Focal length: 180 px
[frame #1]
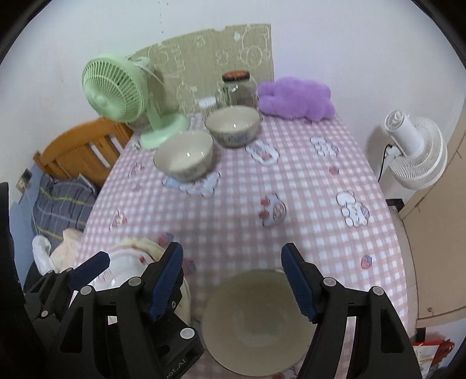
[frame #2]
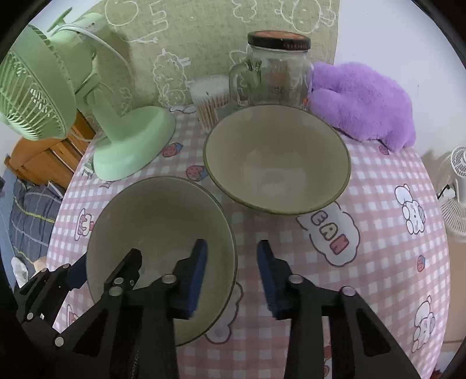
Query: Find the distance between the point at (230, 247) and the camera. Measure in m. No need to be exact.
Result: 0.10
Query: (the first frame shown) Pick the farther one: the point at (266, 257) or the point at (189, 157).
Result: point at (189, 157)
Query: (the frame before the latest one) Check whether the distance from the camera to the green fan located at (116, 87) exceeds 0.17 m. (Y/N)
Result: Y
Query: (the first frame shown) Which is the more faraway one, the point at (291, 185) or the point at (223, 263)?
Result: point at (291, 185)
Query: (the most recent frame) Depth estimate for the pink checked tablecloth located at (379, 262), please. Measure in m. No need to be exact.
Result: 0.14
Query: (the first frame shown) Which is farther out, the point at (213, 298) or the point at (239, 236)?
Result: point at (239, 236)
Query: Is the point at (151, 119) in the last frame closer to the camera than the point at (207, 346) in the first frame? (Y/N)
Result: N
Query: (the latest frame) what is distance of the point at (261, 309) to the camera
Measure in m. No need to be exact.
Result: 0.14
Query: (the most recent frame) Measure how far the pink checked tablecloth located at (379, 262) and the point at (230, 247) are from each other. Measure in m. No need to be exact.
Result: 0.18
